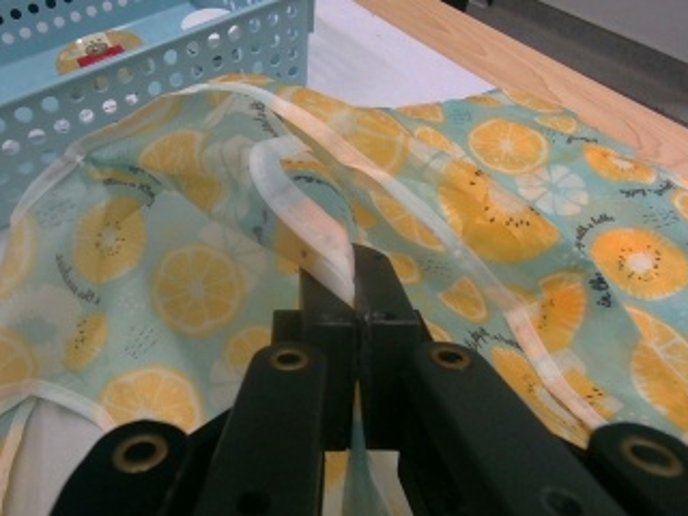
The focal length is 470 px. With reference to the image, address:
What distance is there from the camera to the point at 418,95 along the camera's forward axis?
37.0 centimetres

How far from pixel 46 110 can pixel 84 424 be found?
0.557ft

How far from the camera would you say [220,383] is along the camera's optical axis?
217 millimetres

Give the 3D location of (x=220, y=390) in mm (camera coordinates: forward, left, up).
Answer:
(216, 59, -62)

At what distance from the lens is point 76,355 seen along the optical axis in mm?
216

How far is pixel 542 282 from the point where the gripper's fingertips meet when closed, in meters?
0.17

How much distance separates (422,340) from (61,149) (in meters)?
0.27

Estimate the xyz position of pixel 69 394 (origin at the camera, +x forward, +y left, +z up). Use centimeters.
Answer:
(20.9, 13.0, -6.5)

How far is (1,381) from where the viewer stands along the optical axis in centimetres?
20.4

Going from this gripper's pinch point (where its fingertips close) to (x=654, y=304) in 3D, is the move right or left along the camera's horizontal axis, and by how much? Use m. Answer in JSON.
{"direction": "right", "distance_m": 0.165}

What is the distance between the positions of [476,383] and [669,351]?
22.8 centimetres

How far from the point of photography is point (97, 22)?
15.94 inches

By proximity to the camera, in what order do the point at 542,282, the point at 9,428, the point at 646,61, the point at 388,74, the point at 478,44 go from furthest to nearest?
1. the point at 646,61
2. the point at 478,44
3. the point at 388,74
4. the point at 542,282
5. the point at 9,428

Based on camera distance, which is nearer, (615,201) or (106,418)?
(106,418)

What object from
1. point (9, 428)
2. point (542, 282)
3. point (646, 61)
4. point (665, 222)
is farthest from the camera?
point (646, 61)

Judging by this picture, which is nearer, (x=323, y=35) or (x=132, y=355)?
(x=132, y=355)

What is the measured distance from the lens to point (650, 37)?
141.3 centimetres

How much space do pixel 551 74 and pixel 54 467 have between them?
1.492 feet

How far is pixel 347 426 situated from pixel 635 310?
0.23 metres

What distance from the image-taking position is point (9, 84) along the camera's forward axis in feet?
1.19

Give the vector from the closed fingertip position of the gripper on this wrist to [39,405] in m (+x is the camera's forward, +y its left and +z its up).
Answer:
(0.099, 0.144, -0.065)

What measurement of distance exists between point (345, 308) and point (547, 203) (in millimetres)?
250

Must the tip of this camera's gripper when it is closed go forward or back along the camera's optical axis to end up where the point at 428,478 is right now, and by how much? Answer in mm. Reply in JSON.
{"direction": "back", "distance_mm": 43}

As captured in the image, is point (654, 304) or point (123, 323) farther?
point (654, 304)

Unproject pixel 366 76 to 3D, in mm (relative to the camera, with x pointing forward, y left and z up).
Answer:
(382, -17, 148)

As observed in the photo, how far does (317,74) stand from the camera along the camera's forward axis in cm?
38.3

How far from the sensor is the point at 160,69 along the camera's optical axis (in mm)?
270
